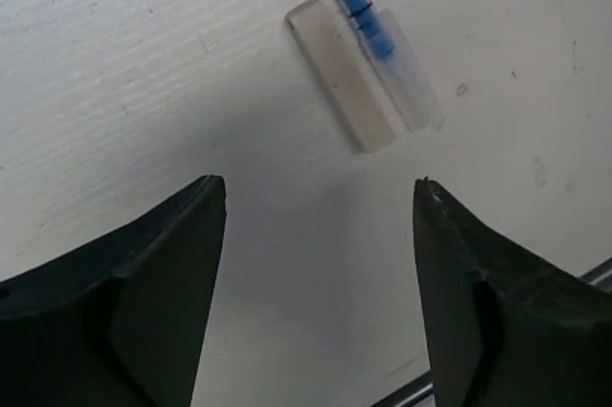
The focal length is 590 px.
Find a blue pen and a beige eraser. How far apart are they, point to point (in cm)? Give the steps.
Blue pen: at (397, 66), depth ≈ 21.8 cm
Beige eraser: at (327, 42), depth ≈ 20.9 cm
Difference across the image ≈ 2.7 cm
Depth difference = 21.8 - 20.9 = 0.9 cm
Straight-line distance = √(difference across the image² + depth difference²) = √(2.7² + 0.9²) = 2.8 cm
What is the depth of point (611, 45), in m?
0.240
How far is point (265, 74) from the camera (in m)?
0.206
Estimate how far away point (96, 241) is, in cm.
10.0
